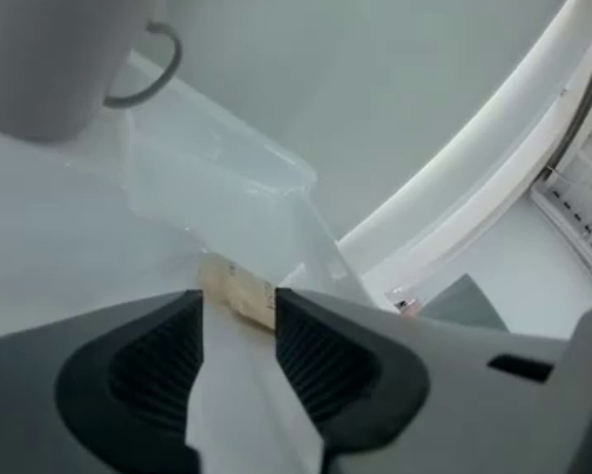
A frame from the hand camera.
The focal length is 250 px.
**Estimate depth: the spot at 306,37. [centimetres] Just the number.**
31.5

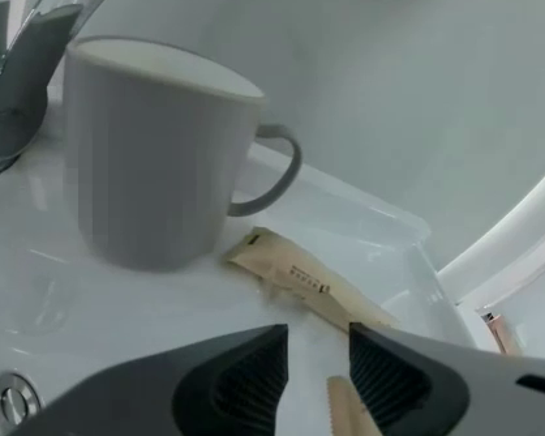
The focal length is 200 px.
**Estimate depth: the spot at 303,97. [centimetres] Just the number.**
25.1

